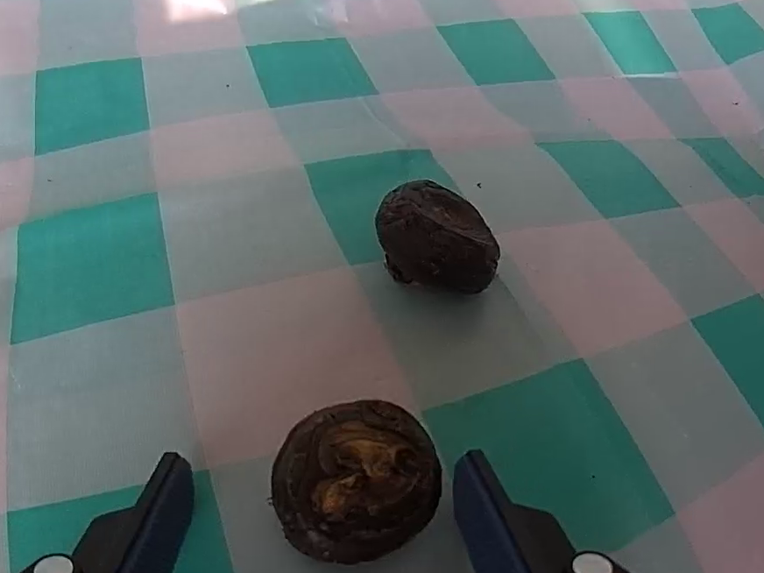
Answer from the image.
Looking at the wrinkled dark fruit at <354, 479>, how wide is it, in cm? 3.6 cm
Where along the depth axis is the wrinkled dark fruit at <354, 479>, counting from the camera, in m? 0.105 m
